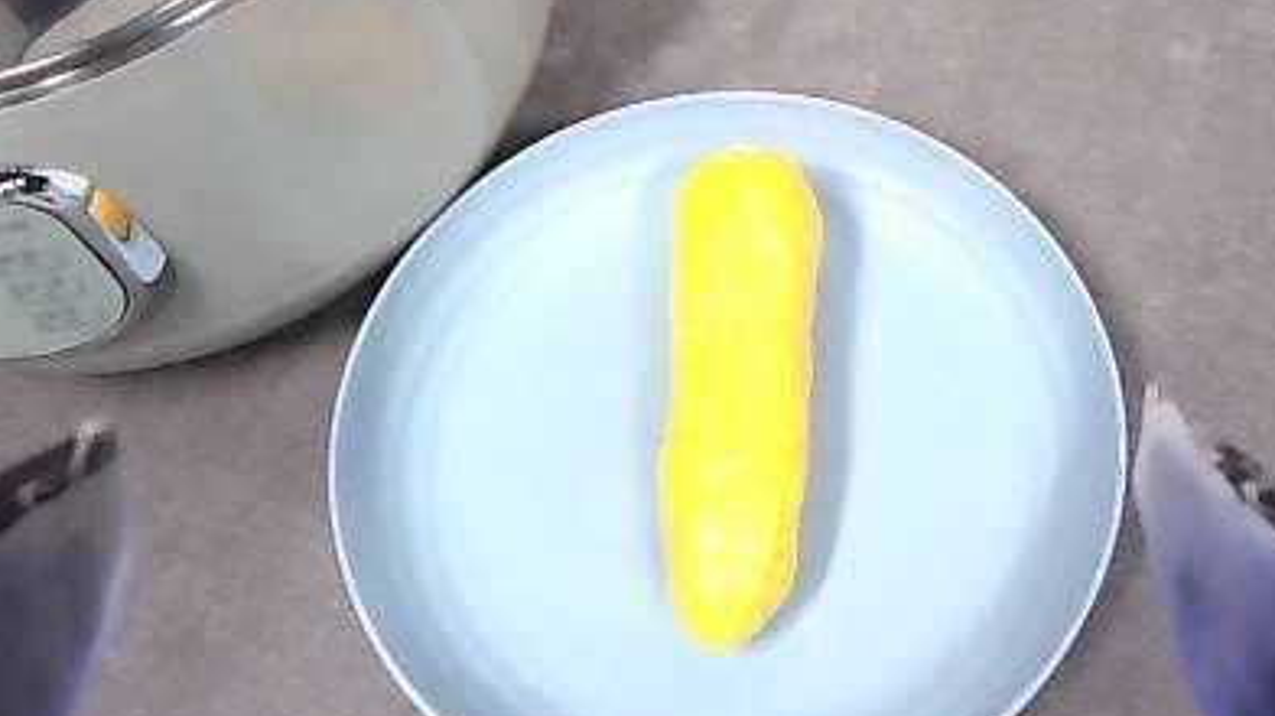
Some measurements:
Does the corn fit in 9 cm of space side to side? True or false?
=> True.
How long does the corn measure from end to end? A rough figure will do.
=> 13 cm.
